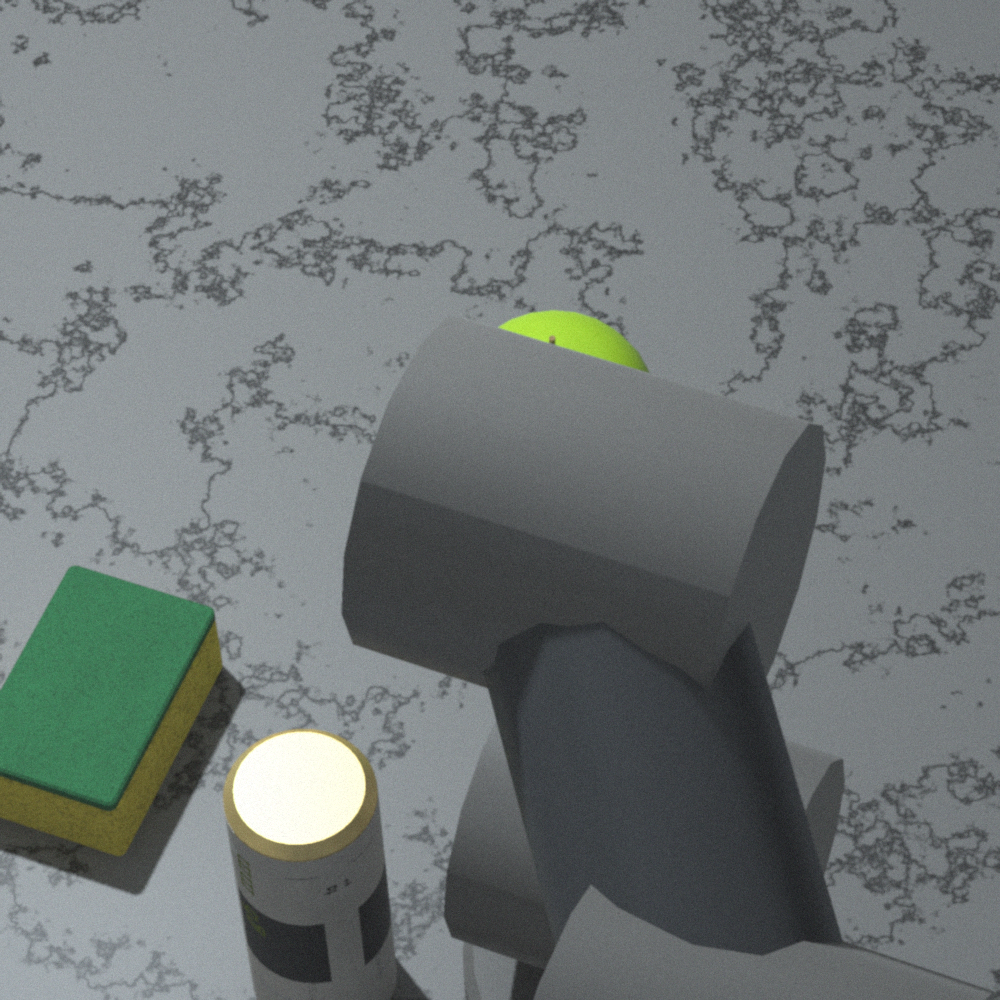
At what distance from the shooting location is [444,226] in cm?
163.3

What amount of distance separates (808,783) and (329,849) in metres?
0.163

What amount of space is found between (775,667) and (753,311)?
7.03 inches

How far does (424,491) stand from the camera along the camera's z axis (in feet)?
3.485

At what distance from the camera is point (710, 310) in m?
1.602

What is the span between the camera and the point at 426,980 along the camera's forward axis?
4.648ft

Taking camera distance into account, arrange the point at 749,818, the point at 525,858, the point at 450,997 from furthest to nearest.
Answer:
the point at 450,997
the point at 525,858
the point at 749,818

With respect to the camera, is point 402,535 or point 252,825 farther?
point 252,825

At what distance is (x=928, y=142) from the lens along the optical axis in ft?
5.424

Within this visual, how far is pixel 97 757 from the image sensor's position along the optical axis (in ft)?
4.702

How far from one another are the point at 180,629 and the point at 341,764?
0.560ft

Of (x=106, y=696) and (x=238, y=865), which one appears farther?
(x=106, y=696)

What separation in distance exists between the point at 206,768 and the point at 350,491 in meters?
0.141

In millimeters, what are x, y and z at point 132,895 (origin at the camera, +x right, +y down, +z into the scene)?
(-138, 148, 1442)

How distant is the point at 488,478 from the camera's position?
106.0 cm

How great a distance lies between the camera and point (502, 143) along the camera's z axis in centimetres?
166.0

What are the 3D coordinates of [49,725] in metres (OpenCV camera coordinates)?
(-0.169, 0.085, 1.442)

